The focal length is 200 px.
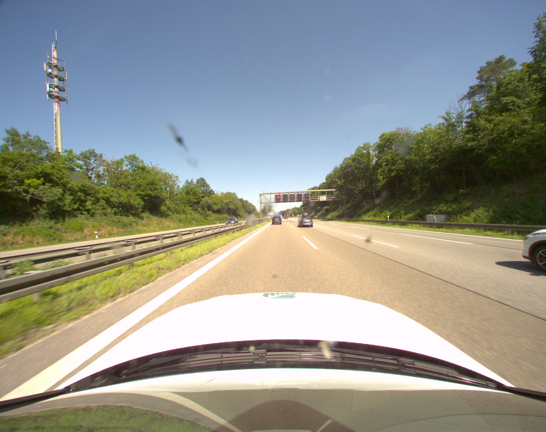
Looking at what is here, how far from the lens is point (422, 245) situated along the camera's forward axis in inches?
381

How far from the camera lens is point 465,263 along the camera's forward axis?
5982 mm

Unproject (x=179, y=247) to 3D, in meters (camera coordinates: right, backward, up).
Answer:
(-3.60, -7.54, -1.21)

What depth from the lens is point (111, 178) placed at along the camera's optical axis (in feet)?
145

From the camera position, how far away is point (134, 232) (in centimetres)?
3539

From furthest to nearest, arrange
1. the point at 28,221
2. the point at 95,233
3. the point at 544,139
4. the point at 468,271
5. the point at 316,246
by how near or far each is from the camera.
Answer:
the point at 95,233
the point at 28,221
the point at 544,139
the point at 316,246
the point at 468,271

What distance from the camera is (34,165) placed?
26.6 m

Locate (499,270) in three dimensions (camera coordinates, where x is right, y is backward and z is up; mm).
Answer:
(5671, -5193, -1398)

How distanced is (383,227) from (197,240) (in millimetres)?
21428

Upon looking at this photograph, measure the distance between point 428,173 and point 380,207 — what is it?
45.1 feet

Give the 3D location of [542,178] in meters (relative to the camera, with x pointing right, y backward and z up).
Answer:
(22.78, -17.50, 3.04)

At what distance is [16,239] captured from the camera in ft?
67.0

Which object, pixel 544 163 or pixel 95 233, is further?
pixel 95 233

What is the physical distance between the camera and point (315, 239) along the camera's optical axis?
12594 mm

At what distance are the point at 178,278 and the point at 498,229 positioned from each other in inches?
857

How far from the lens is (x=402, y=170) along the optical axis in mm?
38327

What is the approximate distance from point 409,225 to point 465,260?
723 inches

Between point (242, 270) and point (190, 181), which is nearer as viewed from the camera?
point (242, 270)

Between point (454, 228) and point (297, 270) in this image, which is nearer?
point (297, 270)

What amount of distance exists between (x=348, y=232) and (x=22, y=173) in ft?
119

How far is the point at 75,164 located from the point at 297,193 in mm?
46624

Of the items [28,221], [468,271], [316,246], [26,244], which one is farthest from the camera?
[28,221]

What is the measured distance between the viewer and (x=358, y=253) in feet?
26.0
